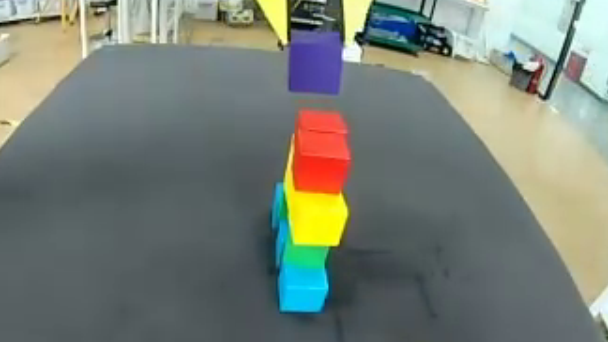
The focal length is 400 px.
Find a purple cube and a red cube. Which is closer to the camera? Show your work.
Purple cube: at (318, 64), depth ≈ 20.9 cm
Red cube: at (321, 162), depth ≈ 24.1 cm
Depths: 20.9 < 24.1
Answer: purple cube
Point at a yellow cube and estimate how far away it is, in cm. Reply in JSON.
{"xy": [318, 215], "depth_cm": 25.0}
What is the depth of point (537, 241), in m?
0.390
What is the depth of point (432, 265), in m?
0.342
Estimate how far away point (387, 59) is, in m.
3.224
